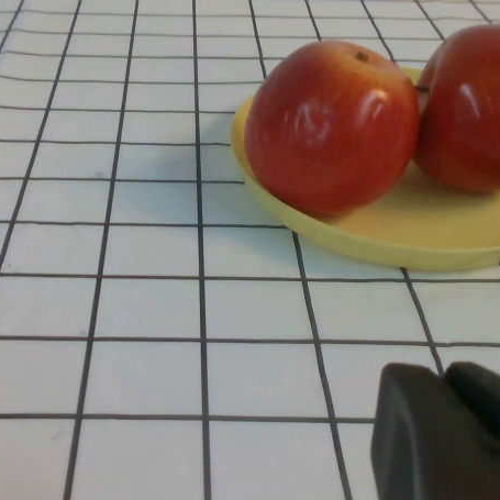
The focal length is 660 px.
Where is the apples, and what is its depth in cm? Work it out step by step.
Location: (331, 125)
Edge pixels: (290, 206), (373, 52)
Apparent span = √((373 − 290)² + (206 − 52)²) = 175 px
Physical span ≈ 8.0 cm
Depth = focal length × physical span ÷ apparent span = 660 × 8.0 ÷ 175 = 30.2 cm
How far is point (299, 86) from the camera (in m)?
0.301
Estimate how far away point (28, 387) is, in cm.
26.6
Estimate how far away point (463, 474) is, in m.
0.078
